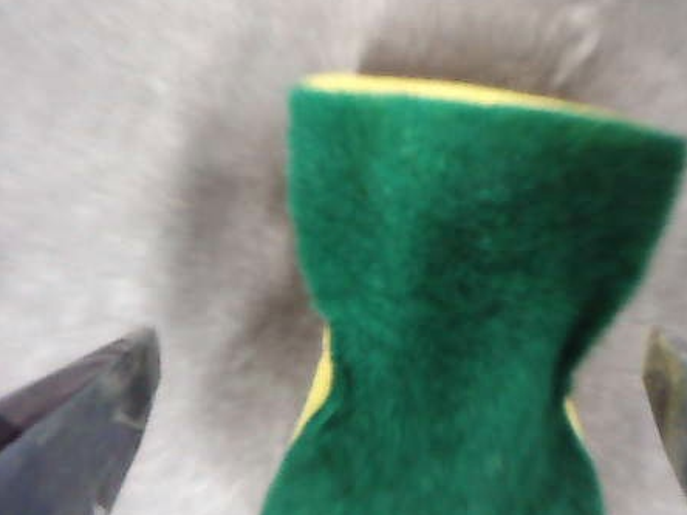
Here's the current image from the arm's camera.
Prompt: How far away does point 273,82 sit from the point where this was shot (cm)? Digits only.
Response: 14.4

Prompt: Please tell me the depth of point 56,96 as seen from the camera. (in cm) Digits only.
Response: 14.8

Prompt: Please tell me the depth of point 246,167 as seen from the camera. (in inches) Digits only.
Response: 5.8

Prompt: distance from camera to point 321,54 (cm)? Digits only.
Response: 14.2

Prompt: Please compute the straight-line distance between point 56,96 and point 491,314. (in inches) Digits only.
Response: 3.9

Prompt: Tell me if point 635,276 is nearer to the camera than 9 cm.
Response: no

